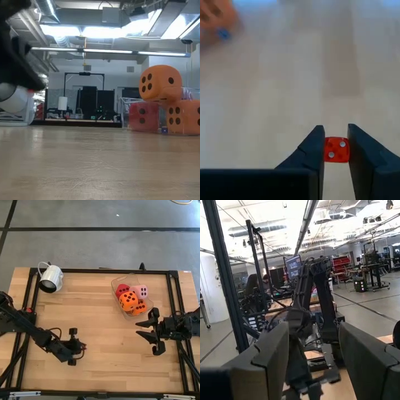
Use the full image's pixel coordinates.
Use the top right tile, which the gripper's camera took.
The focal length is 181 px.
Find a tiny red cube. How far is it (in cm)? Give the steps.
Pixel: (336, 150)
Opposite edges: (337, 136), (337, 162)
Apparent size = 162 − 136 = 26 px
True size ≈ 1.3 cm
Distance = focal length × true size ÷ apparent size = 181 × 1.3 ÷ 26 = 9.1 cm
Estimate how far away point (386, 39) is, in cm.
28.3
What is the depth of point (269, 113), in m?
0.233
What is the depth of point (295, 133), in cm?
21.4
